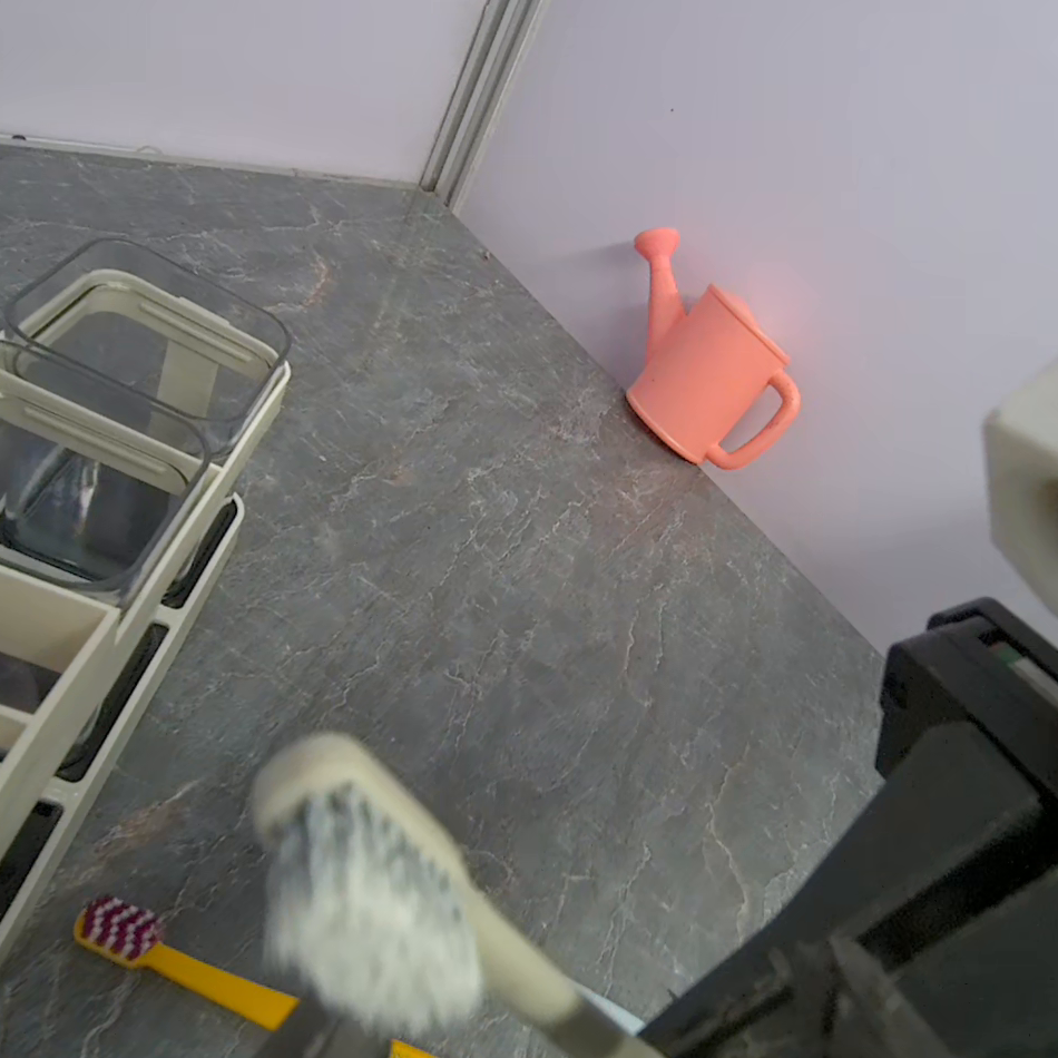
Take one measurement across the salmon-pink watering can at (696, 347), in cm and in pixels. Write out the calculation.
Actual size ≈ 12.4 cm
Endpoints: (631, 407), (743, 305)
Size in the image = √((743 - 631)² + (407 - 305)²) = 151 px
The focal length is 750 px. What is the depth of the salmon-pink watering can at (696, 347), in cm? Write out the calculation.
Depth = focal length · actual size / size in the image = 750 · 12.4 / 151 = 61.6 cm
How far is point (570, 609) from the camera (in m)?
0.47
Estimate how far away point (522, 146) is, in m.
0.76
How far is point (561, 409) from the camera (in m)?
0.62
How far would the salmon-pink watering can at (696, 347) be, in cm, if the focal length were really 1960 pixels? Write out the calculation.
Depth = focal length · actual size / size in the image = 1960 · 12.4 / 151 = 161.0 cm
